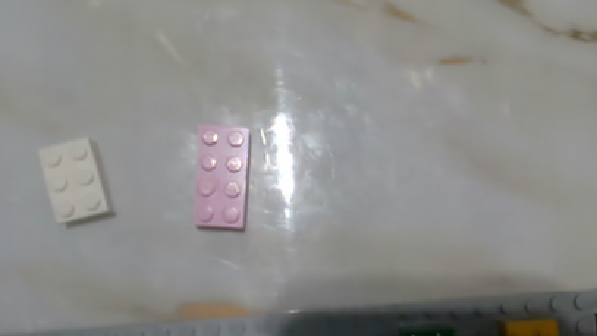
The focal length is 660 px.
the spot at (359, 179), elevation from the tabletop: 0.0 cm
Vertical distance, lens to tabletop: 21.6 cm
